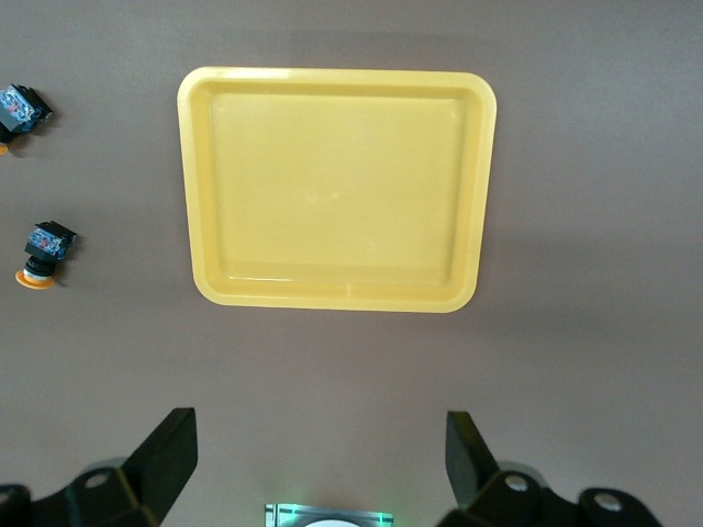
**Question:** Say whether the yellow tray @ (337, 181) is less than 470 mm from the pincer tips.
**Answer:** Yes

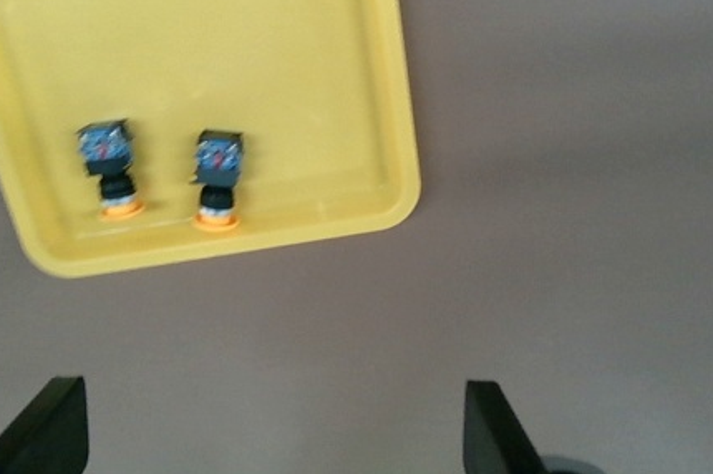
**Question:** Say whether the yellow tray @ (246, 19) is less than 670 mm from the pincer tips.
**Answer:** Yes

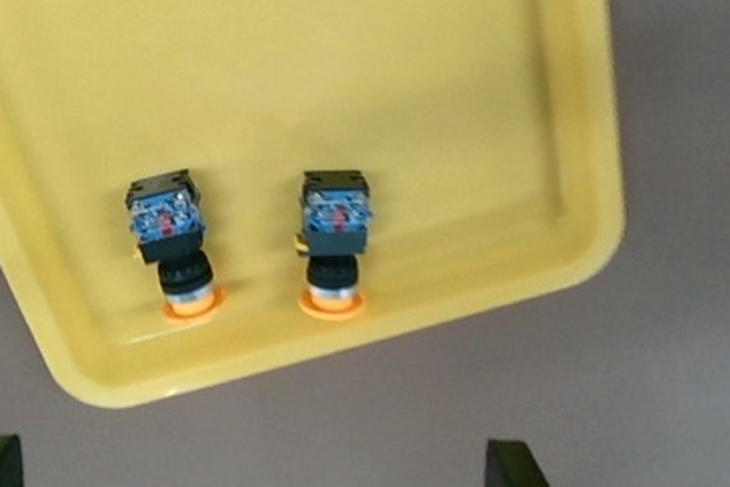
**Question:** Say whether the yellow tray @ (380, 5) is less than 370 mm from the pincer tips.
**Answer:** Yes

